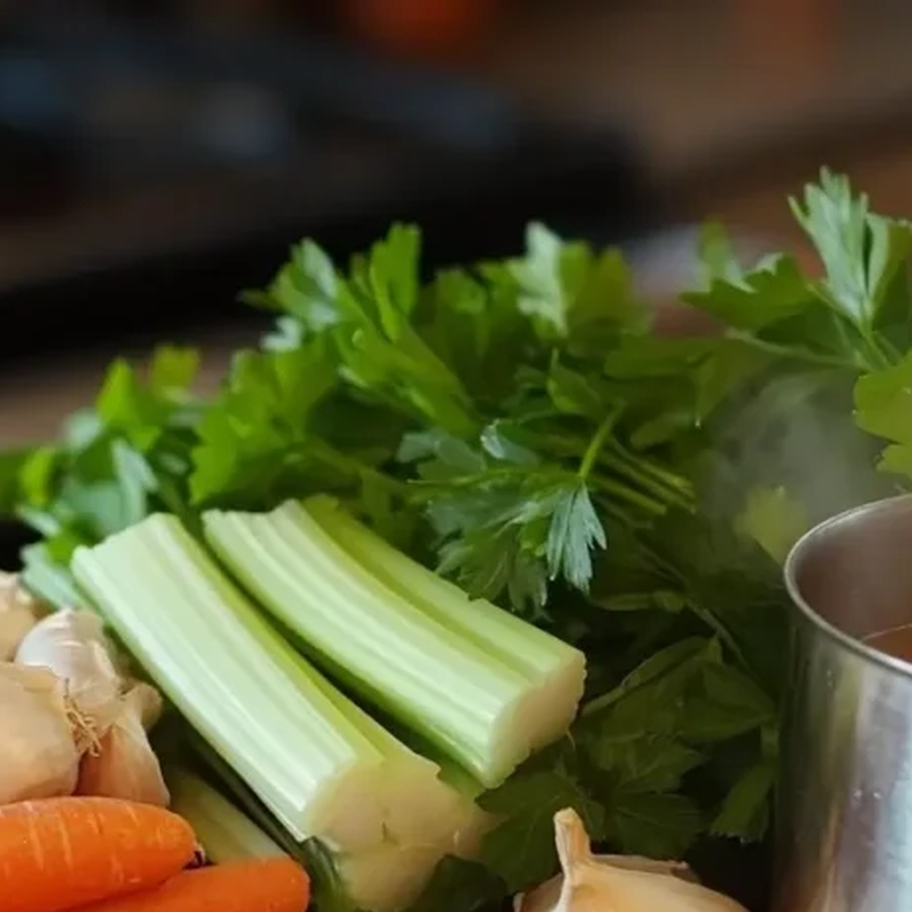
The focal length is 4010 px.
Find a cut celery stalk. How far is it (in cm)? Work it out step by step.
Position in the image: (260, 696)
Edges: (99, 542), (444, 849)
Span in the image = sqrt((444 - 99)**2 + (849 - 542)**2) = 462 px
Actual span ~ 8.9 cm
Depth = focal length * actual span / span in the image = 4010 * 8.9 / 462 = 77.2 cm
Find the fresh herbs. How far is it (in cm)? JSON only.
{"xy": [623, 467], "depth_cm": 77.5}
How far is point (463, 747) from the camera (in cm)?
75.2
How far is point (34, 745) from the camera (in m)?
0.75
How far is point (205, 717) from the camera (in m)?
0.78
